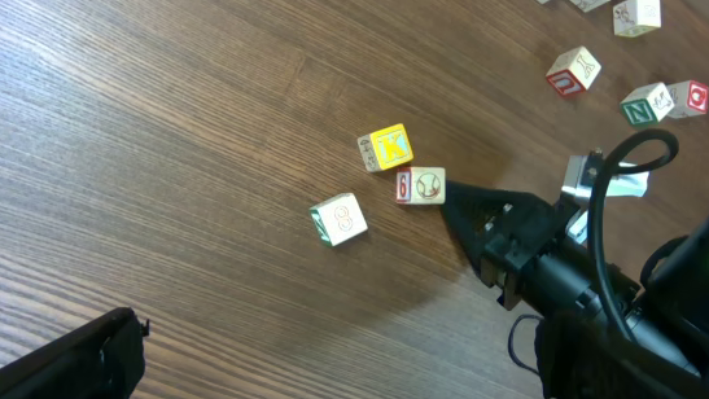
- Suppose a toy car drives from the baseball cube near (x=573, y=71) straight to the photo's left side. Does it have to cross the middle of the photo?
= yes
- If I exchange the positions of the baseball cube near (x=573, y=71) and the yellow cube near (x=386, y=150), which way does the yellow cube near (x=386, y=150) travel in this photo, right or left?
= right
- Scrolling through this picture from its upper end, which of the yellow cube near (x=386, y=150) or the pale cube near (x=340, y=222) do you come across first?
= the yellow cube
